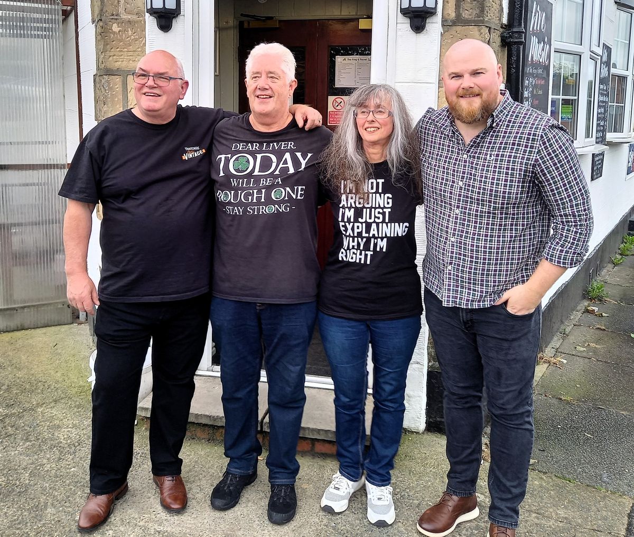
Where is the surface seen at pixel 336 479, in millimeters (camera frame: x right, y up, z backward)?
(92, -976, -3061)

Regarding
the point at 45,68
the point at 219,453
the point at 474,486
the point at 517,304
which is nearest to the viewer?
the point at 517,304

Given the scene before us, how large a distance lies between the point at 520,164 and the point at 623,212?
7.96 metres

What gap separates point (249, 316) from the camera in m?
2.80

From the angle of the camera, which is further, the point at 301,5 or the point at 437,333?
the point at 301,5

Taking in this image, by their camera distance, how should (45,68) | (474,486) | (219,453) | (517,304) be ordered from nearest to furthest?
(517,304)
(474,486)
(219,453)
(45,68)

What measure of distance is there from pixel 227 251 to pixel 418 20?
1521 mm

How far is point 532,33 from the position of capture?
391 centimetres

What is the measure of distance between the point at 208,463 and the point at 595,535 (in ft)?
6.02

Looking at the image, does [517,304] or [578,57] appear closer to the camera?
[517,304]

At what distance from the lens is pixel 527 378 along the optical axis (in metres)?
2.55

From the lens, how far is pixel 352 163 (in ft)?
8.61

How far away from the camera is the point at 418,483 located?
322cm

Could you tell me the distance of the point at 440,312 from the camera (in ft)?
8.84

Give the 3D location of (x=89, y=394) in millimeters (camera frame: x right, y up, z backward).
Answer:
(-1434, -793, -4168)

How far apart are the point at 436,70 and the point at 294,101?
216 centimetres

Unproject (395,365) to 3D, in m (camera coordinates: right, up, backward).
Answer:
(0.33, -0.41, -2.80)

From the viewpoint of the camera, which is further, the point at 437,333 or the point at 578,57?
the point at 578,57

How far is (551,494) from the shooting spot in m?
3.16

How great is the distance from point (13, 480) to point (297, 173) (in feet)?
6.67

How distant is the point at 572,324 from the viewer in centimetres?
591

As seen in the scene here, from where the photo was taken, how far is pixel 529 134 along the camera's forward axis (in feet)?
7.77

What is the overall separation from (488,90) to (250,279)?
1.19 meters
